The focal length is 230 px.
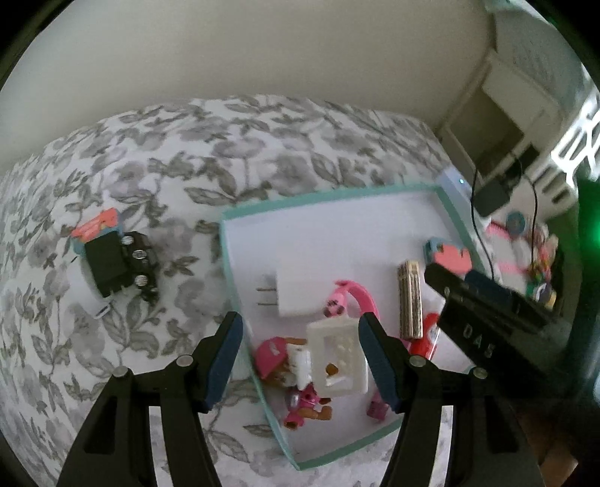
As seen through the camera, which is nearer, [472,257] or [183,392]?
[183,392]

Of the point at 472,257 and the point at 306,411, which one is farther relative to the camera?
the point at 472,257

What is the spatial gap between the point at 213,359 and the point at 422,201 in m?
0.315

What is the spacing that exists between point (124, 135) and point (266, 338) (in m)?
0.381

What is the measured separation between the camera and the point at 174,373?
0.209 ft

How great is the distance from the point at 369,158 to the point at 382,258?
162mm

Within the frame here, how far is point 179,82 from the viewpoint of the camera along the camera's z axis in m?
0.296

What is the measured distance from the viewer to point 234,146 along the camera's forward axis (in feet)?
0.886

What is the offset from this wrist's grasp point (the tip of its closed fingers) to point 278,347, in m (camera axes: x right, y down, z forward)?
(-0.014, 0.029, 0.024)

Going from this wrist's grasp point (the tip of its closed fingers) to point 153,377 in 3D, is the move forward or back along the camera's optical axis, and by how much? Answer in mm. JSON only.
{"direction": "back", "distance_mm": 66}

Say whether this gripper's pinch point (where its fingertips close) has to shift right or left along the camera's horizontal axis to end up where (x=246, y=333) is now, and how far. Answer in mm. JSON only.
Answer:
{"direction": "left", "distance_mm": 45}

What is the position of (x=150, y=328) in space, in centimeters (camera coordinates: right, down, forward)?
(-13.6, 6.5, 17.3)

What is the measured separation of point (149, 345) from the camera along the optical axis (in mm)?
166

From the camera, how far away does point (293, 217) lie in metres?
0.233

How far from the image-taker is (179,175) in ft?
0.780

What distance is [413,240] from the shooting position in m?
0.256

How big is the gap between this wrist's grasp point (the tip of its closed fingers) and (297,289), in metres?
0.052

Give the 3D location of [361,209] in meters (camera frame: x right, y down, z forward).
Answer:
(0.073, -0.056, 0.256)

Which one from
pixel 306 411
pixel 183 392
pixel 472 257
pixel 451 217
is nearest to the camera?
pixel 183 392

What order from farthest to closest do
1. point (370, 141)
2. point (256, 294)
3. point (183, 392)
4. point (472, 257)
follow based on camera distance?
point (370, 141) → point (472, 257) → point (256, 294) → point (183, 392)

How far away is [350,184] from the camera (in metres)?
0.277

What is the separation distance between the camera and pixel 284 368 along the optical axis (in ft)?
0.485

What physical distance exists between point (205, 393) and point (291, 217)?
0.192 meters

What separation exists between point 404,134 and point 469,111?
0.844 ft

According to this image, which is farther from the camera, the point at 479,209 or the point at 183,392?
the point at 479,209

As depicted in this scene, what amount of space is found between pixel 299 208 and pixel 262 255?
60 millimetres

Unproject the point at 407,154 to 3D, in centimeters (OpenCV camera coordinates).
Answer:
(18.5, -17.7, 33.4)
